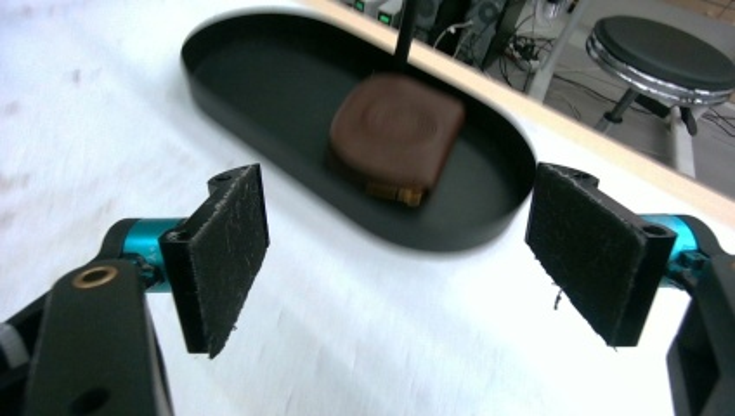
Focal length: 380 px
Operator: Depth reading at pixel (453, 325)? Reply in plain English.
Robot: Approximately 8.2 inches.
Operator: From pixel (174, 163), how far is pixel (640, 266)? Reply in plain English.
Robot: Roughly 10.3 inches in a straight line.
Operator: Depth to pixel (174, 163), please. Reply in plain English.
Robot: I'd say 10.0 inches.
